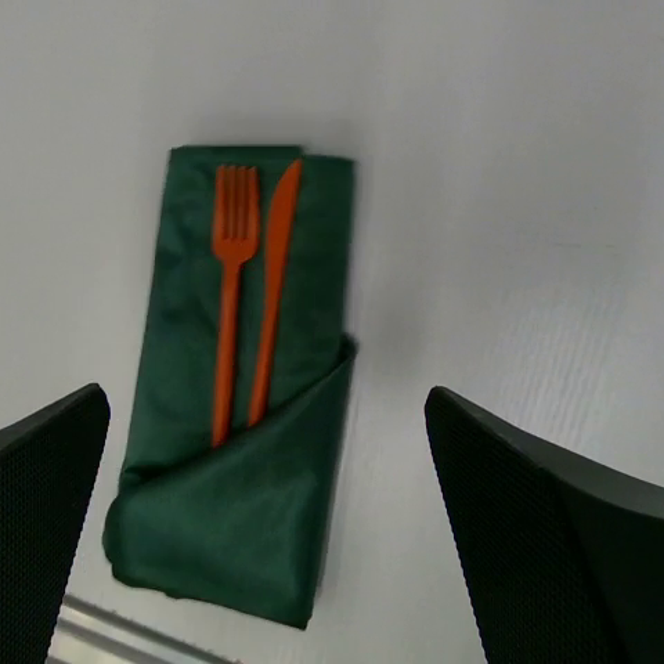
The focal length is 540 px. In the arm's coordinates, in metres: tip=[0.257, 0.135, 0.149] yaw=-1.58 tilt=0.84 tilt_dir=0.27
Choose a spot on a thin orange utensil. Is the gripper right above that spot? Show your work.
Thin orange utensil: at (235, 217)
Going straight down, the gripper lands at: (343, 350)
Gap right in the picture ≈ -0.054 m
Gap up in the picture ≈ 0.067 m
Picture right, in the arm's axes = (cos(yaw), sin(yaw)) = (cos(-1.58), sin(-1.58)) = (-0.009, -1.000)
Picture up, in the arm's axes = (-sin(yaw), cos(yaw)) = (1.000, -0.009)
Move = gap right × picture right + gap up × picture up = -0.054 × (-0.009, -1.000) + 0.067 × (1.000, -0.009) = (0.067, 0.053) m
Goal = tip + move = (0.257, 0.135) + (0.067, 0.053) = (0.324, 0.188) m
Length of the move = √(0.067² + 0.053²) = 0.085 m
Lined up (within 0.02 m)? 0.085 ≥ 0.02, so no
